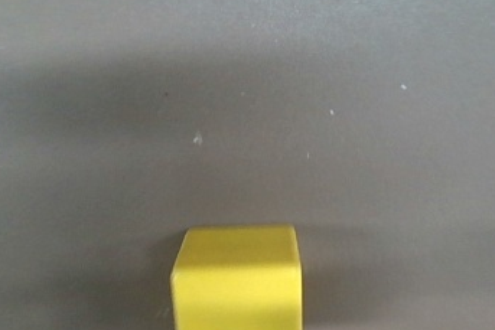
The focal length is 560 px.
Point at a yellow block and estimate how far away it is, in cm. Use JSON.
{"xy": [237, 277], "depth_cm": 21.3}
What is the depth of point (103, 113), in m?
0.248
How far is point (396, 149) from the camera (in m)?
0.254
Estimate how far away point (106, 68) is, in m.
0.242
